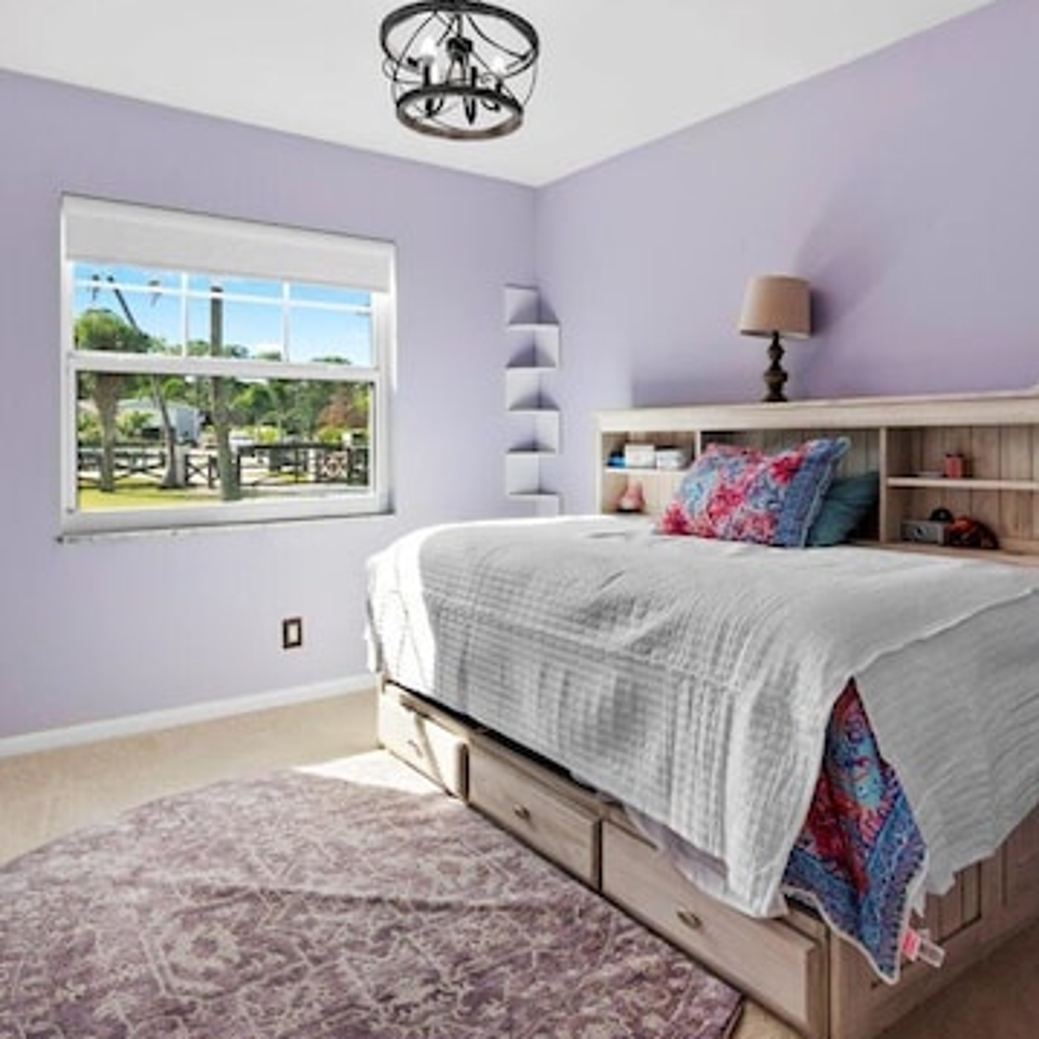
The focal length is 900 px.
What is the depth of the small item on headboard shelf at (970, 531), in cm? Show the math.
Edge pixels: (942, 531), (997, 536)
True span ≈ 16.7 cm
Span in pixels = √((997 - 942)² + (536 - 531)²) = 55 px
Depth = focal length · true span / span in pixels = 900 · 16.7 / 55 = 273.3 cm
